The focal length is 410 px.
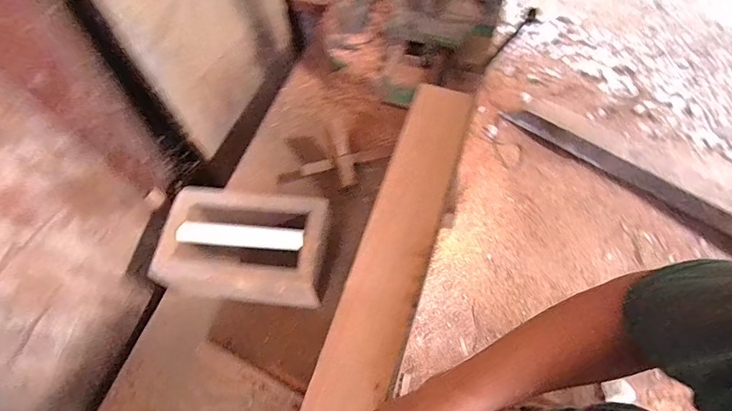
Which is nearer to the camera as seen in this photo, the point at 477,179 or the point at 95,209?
the point at 95,209

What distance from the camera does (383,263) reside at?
632mm

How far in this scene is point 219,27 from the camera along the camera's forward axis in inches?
34.48

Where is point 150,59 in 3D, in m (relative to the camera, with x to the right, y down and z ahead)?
(-0.399, -0.271, 0.753)

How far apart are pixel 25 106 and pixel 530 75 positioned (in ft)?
6.49

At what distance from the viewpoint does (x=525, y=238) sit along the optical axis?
157.0cm

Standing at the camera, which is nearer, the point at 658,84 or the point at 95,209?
the point at 95,209

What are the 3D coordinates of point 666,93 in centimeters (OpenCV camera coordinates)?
(143.7, -53.5, 194.6)

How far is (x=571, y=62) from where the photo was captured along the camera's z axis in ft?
6.67

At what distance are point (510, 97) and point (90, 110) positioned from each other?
163.7cm

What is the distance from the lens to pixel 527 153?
1.74 meters

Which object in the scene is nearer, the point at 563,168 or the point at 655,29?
the point at 563,168

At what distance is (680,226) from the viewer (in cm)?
152.4

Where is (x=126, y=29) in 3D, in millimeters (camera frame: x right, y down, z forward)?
(-409, -300, 694)

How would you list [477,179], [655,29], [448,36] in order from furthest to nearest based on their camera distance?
[655,29]
[477,179]
[448,36]

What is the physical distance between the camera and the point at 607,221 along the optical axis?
1.57 m

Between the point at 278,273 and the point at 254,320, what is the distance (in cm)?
13.6

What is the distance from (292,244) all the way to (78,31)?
1.811 feet

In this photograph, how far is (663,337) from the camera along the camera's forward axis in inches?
12.77

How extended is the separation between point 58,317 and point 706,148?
2.31m

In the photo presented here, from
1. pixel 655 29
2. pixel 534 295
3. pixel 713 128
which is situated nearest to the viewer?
pixel 534 295

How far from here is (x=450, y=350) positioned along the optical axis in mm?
1377

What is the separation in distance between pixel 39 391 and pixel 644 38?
2.69 metres
